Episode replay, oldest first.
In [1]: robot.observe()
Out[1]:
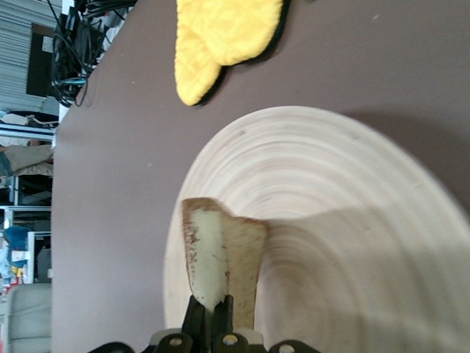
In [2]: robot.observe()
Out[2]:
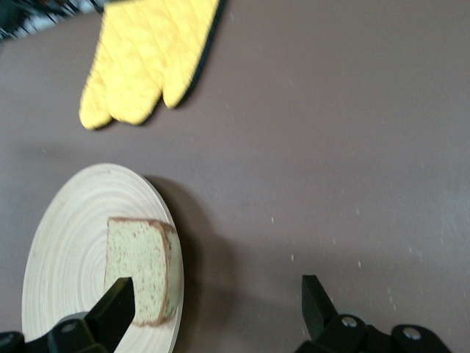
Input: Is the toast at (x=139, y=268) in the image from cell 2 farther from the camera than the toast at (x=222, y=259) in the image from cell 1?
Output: Yes.
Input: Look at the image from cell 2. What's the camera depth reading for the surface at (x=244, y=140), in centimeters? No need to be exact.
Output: 33 centimetres.
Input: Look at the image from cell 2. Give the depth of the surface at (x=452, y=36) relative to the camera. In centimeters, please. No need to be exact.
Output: 25 centimetres.
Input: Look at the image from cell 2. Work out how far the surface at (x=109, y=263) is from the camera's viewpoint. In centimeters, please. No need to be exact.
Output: 35 centimetres.
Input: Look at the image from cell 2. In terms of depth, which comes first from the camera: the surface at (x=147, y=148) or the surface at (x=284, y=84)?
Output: The surface at (x=284, y=84).
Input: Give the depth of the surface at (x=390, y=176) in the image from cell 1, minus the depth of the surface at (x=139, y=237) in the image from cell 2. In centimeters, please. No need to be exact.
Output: -12 centimetres.
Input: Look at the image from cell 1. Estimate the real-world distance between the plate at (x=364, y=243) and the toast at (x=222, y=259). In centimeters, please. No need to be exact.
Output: 11 centimetres.
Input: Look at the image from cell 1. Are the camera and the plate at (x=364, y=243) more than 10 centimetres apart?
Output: Yes.
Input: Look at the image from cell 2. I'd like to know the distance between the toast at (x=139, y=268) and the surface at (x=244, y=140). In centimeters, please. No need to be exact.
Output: 18 centimetres.
